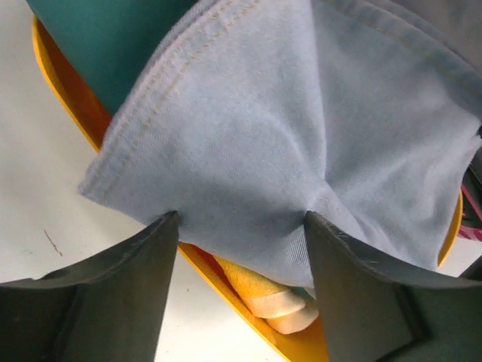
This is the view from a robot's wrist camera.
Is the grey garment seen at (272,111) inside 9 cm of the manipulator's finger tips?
Yep
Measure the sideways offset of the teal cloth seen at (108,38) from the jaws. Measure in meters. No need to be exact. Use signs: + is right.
-0.06
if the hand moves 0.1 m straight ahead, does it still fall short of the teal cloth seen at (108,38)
Nope
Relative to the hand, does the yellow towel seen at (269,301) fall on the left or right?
right
